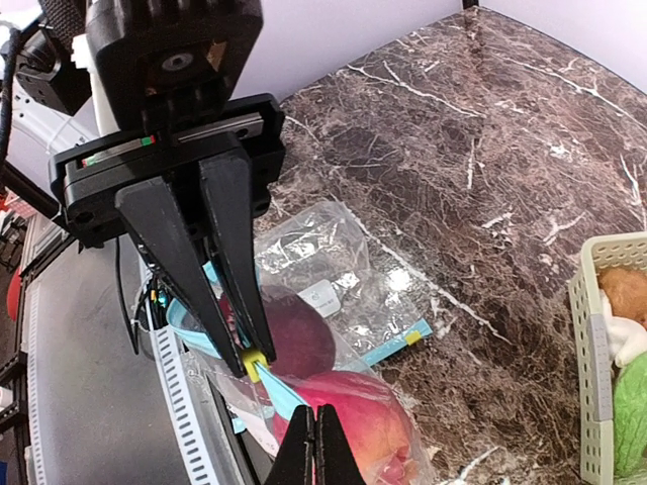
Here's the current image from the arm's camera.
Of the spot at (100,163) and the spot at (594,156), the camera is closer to the spot at (100,163).
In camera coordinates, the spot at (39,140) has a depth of 30.7 centimeters.
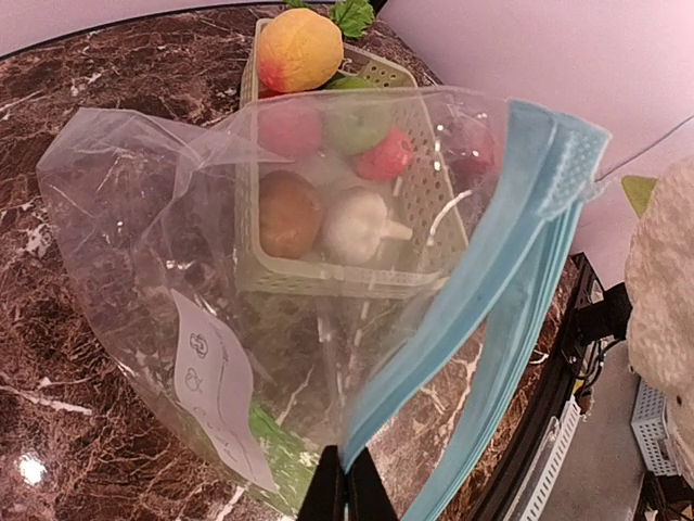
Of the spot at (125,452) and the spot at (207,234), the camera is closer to the spot at (125,452).
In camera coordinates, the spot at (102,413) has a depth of 21.4 centimeters.
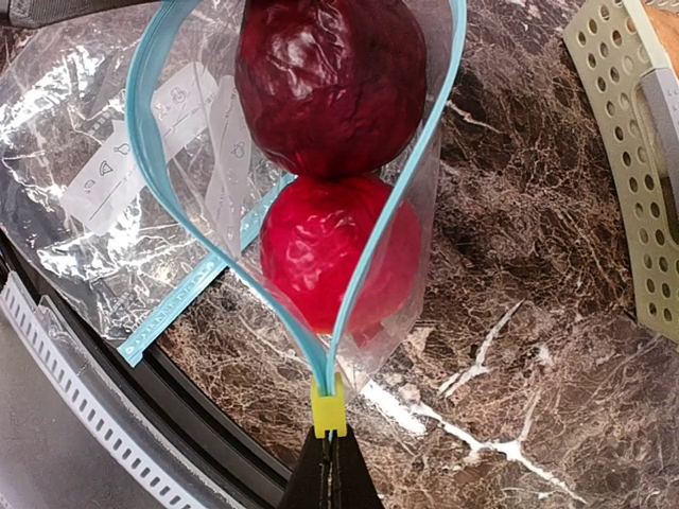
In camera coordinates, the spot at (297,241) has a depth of 13.3 centimeters.
